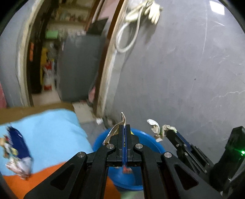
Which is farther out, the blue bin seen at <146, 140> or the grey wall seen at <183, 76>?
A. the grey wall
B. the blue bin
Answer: A
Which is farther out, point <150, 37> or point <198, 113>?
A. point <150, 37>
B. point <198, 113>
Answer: A
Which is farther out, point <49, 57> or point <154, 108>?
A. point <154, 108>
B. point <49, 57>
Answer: B
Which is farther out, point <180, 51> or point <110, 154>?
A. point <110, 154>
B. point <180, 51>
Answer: B
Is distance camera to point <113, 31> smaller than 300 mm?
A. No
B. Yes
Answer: A
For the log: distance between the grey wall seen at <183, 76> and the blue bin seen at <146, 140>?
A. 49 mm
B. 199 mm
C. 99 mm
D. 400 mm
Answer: D
